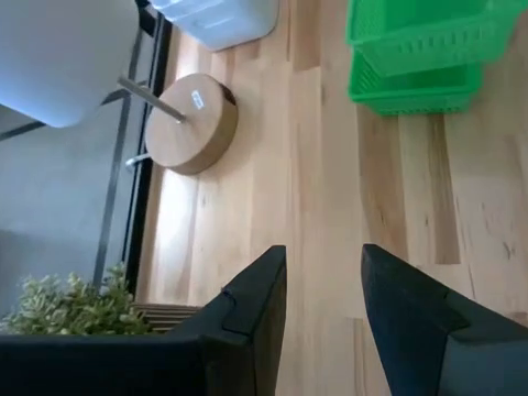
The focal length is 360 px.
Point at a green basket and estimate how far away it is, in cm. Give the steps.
Pixel: (432, 91)
Edge pixels: (350, 81), (474, 93)
Span in the image = √((474 - 350)² + (93 - 81)²) = 125 px
Real span ≈ 11.2 cm
Distance = focal length × real span / span in the image = 360 × 11.2 / 125 = 32.3 cm
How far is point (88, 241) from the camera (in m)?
2.095
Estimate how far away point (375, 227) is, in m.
0.360
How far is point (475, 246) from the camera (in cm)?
31.4
